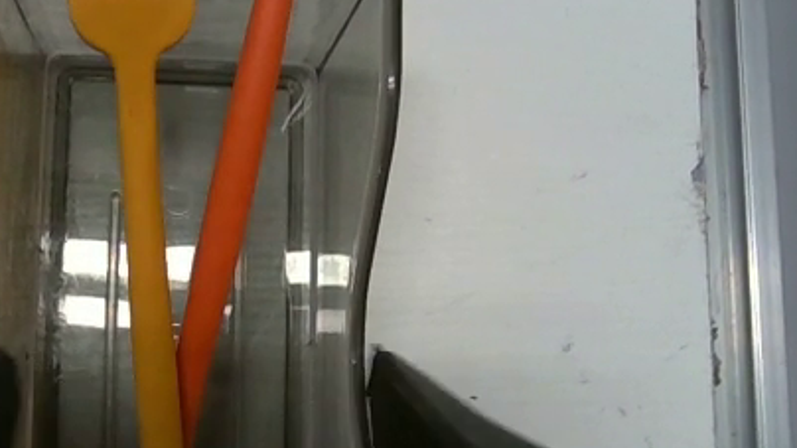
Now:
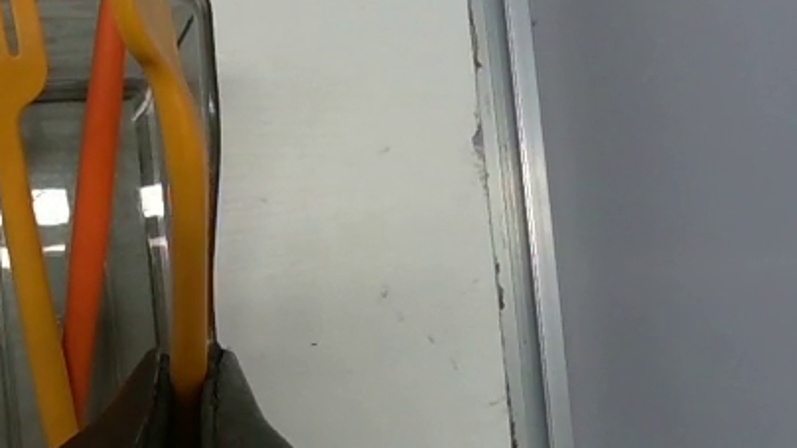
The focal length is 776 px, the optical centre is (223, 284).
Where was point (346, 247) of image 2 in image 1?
[524, 286]
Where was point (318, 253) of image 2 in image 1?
[489, 289]
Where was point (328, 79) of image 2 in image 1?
[518, 88]
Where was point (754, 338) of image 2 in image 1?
out of view
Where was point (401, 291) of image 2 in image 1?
[588, 346]
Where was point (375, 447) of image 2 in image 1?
out of view
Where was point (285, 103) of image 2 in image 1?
[464, 110]
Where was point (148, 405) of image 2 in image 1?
on the gripper
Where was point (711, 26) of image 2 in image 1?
out of view
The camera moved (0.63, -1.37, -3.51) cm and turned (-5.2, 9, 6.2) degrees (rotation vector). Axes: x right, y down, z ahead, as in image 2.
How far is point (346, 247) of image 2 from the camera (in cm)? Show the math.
Same point in image 1: (524, 286)
Lens distortion: small
With the camera's turn undone = (524, 286) rotated by (5.2, -9, -6.2) degrees = (387, 192)
Parallax in y = 192 - 247 = -55 px
Pixels from centre = 192 - 284 = -92 px
Depth = (focal length · move down - pixels from centre · move ahead) / parallax = (776 · (-1.37) - (-92) · (-3.51)) / (-55) = (-1063.12 - 322.92) / (-55) = -1386.04 / (-55) = 25.2 cm
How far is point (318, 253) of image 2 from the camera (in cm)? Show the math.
Same point in image 1: (489, 289)
Lens distortion: small
With the camera's turn undone = (489, 289) rotated by (5.2, -9, -6.2) degrees = (355, 198)
Parallax in y = 198 - 253 = -55 px
Pixels from centre = 198 - 284 = -86 px
Depth = (focal length · move down - pixels from centre · move ahead) / parallax = (776 · (-1.37) - (-86) · (-3.51)) / (-55) = (-1063.12 - 301.86) / (-55) = -1364.98 / (-55) = 24.8 cm
